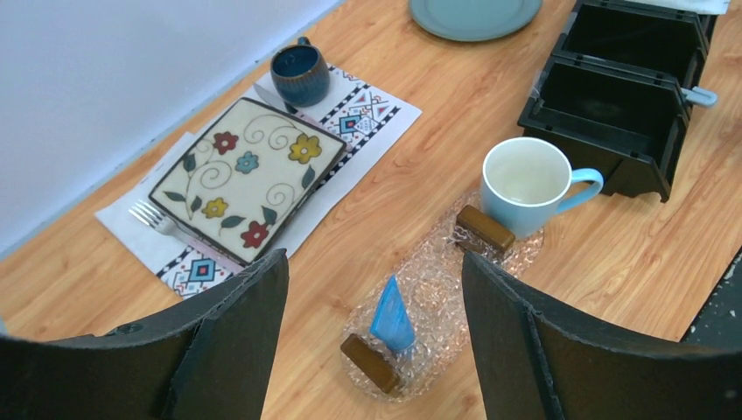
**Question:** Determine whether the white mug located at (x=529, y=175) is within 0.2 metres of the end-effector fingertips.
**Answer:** No.

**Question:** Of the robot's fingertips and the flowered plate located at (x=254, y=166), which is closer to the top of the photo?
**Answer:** The flowered plate located at (x=254, y=166).

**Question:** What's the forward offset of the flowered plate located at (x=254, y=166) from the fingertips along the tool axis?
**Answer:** ~310 millimetres.

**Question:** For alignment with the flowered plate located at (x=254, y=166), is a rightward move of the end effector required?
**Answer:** No.

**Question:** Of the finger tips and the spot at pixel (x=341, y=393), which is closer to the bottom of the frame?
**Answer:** The spot at pixel (x=341, y=393).

